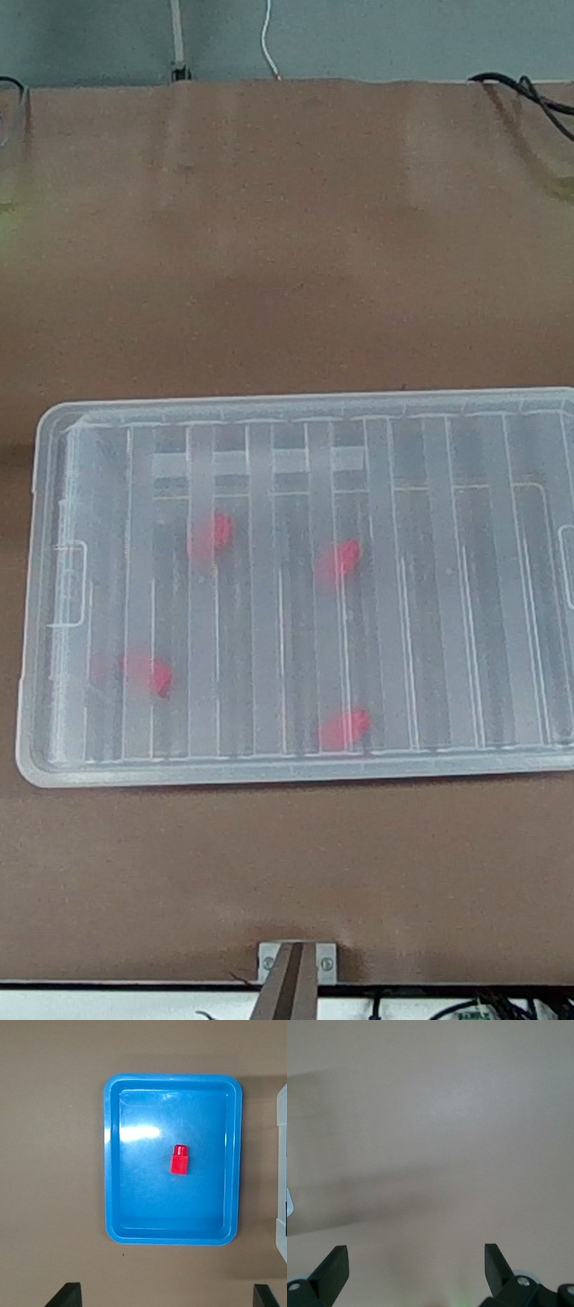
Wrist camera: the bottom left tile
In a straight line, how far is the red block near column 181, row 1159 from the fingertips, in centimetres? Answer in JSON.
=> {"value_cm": 41.9}
